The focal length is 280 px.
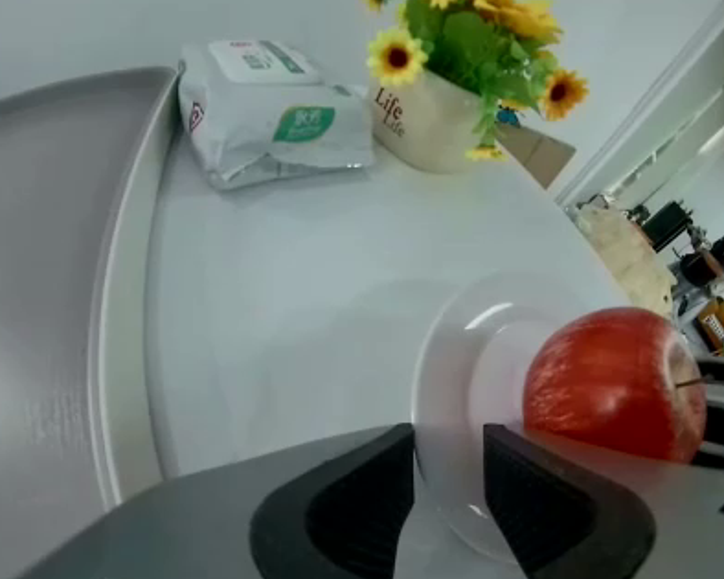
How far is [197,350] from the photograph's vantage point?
11.4 centimetres

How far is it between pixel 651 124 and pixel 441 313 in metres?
2.371

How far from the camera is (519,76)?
0.145 m

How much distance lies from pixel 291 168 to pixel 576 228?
0.310 meters

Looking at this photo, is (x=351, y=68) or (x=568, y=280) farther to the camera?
(x=351, y=68)

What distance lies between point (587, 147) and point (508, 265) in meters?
1.217

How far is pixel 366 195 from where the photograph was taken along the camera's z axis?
19.1 cm

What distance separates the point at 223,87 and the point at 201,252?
0.095m

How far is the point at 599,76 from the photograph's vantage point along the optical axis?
53.0 cm

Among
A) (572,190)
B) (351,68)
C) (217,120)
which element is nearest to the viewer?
(217,120)

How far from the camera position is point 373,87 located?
22.5 cm

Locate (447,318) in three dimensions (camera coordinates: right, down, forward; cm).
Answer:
(4.6, 1.6, 14.5)

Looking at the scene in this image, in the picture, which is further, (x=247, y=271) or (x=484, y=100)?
(x=484, y=100)

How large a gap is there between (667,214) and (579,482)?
4047 millimetres

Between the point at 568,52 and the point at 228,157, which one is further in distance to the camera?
the point at 568,52

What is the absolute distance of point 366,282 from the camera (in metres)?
0.152

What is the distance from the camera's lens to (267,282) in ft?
0.454

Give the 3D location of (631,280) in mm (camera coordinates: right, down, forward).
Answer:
(1218, -50, 883)

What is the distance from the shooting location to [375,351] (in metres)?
0.131

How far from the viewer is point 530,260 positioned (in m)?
0.202

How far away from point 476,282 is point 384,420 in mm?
105

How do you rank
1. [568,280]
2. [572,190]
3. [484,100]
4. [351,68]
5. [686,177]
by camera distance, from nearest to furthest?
[484,100]
[568,280]
[351,68]
[572,190]
[686,177]

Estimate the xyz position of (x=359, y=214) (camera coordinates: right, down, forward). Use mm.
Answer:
(-3, -49, 180)
